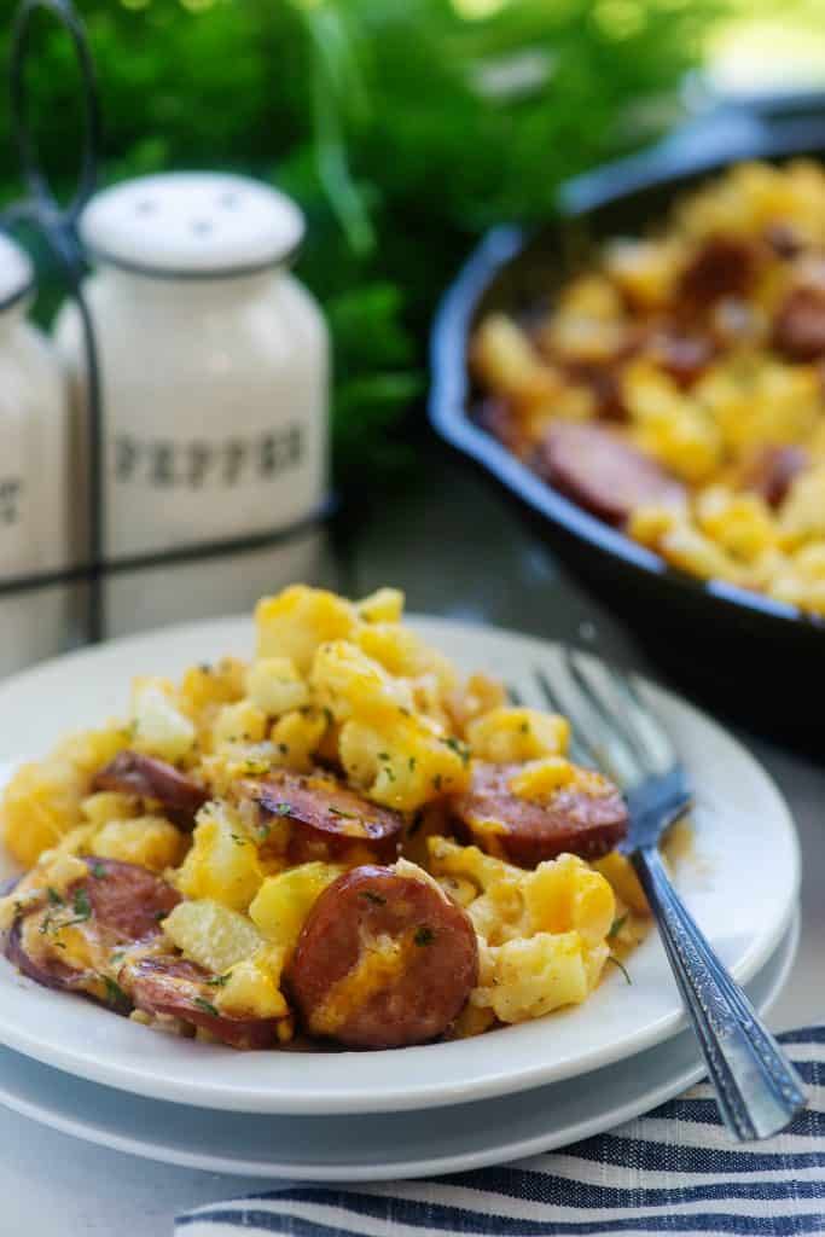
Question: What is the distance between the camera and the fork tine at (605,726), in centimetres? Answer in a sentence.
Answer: The camera's distance to the fork tine at (605,726) comes out to 76.1 centimetres.

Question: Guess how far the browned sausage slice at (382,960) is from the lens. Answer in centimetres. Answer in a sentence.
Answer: The z-distance from the camera to the browned sausage slice at (382,960) is 62.0 centimetres.

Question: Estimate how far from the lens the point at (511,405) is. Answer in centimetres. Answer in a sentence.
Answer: From where the picture was taken, the point at (511,405) is about 92.8 centimetres away.

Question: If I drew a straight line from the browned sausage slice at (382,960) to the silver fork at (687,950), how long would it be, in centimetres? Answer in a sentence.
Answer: The straight-line distance between the browned sausage slice at (382,960) and the silver fork at (687,950) is 7.0 centimetres.

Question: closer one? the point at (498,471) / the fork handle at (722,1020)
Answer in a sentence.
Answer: Between the point at (498,471) and the fork handle at (722,1020), the one closer to the camera is the fork handle at (722,1020).

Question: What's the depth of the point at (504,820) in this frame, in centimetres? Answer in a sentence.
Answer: Judging by eye, the point at (504,820) is 66.8 centimetres from the camera.

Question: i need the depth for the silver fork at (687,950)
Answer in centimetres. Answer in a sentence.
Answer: In camera coordinates, the silver fork at (687,950) has a depth of 64.1 centimetres.

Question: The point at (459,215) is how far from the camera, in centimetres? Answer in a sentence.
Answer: Relative to the camera, the point at (459,215) sits at a depth of 102.0 centimetres.

